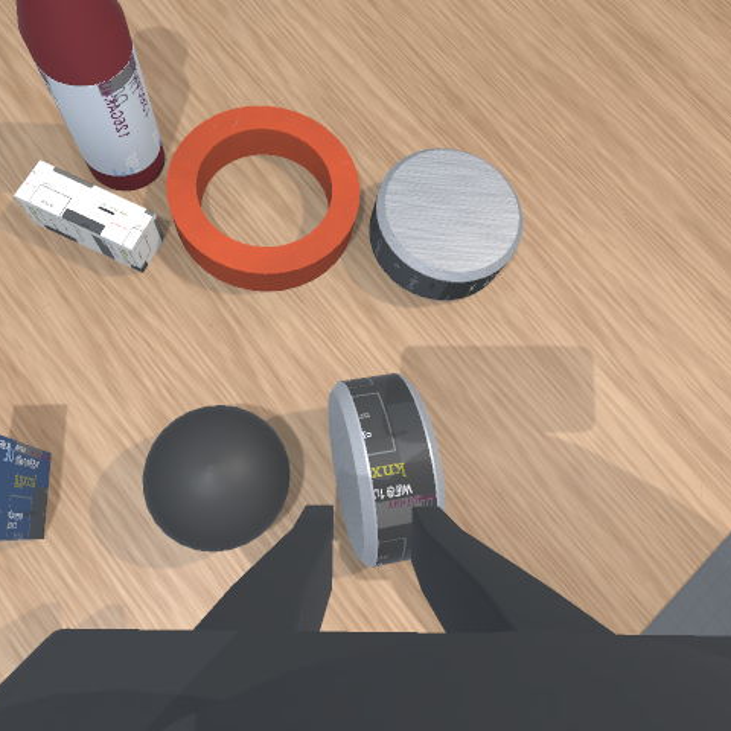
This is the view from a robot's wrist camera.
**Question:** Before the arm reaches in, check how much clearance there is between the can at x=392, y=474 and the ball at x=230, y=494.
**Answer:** about 2.4 centimetres

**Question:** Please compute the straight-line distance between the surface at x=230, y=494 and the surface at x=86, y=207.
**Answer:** about 17.5 centimetres

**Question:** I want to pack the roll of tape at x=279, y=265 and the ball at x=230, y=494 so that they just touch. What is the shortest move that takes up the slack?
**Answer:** about 7.6 centimetres

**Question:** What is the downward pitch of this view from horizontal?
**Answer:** about 72 degrees

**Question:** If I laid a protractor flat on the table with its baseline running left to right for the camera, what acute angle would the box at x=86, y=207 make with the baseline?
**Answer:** about 23 degrees

